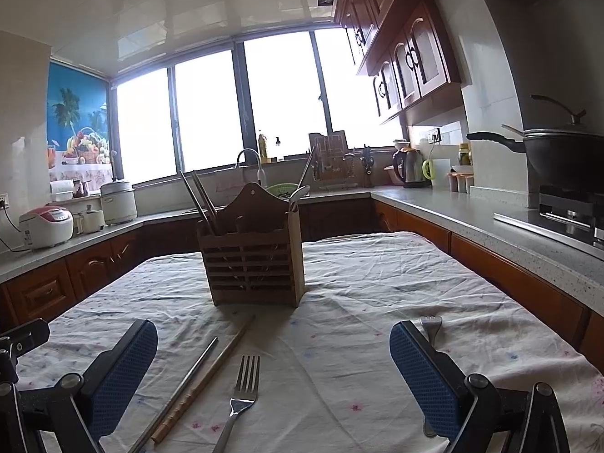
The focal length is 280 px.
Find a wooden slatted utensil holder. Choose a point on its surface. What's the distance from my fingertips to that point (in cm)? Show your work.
Where the fingertips would meet: at (274, 317), depth ~ 12.9 cm
Wooden slatted utensil holder: at (253, 258), depth ~ 40.6 cm
Ahead = object depth - fingertip depth = 40.6 - 12.9 = 27.7 cm
Right of the fingertips ~ -2.7 cm
Down from the fingertips ~ -1.0 cm
Total distance = sqrt(ahead**2 + right**2 + down**2) = sqrt(27.7**2 + (-2.7)**2 + (-1.0)**2) = 27.8 cm
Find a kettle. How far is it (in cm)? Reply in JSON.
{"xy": [411, 167], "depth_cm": 145.9}
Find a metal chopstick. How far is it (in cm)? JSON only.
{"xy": [171, 401], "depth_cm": 22.0}
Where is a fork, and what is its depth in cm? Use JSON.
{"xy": [227, 429], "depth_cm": 18.9}
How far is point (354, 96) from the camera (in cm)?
205.1
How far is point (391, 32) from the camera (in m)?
1.088
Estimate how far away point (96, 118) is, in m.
2.045
